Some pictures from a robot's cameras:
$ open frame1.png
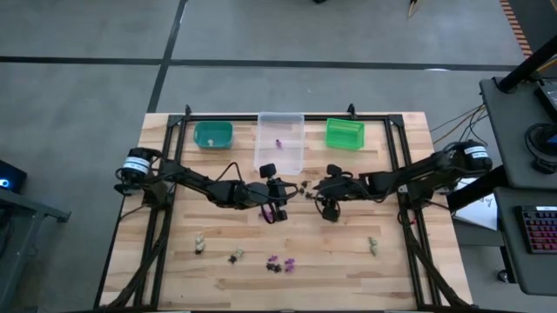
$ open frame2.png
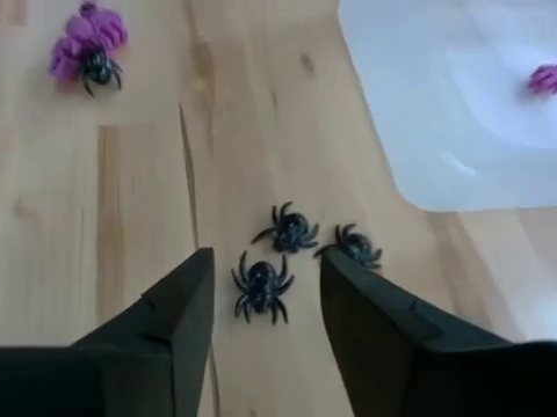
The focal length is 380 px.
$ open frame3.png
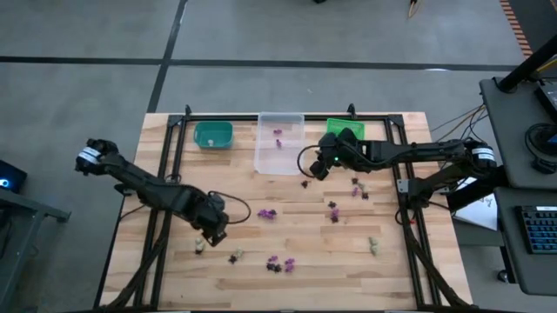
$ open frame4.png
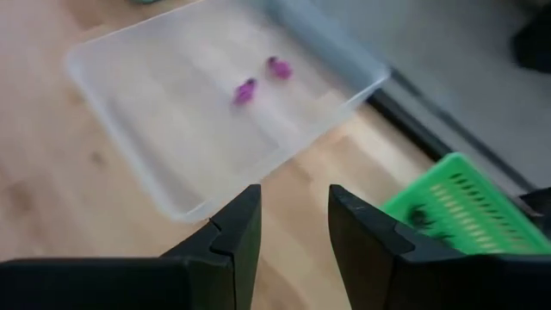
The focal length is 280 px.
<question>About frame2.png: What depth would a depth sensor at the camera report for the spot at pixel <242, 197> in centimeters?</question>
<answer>18.7 centimetres</answer>
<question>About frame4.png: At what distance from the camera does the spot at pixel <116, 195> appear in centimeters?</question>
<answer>25.4 centimetres</answer>
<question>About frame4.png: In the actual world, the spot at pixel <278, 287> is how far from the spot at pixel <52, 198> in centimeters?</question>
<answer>21.4 centimetres</answer>
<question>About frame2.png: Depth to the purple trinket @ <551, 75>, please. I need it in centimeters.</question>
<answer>26.4 centimetres</answer>
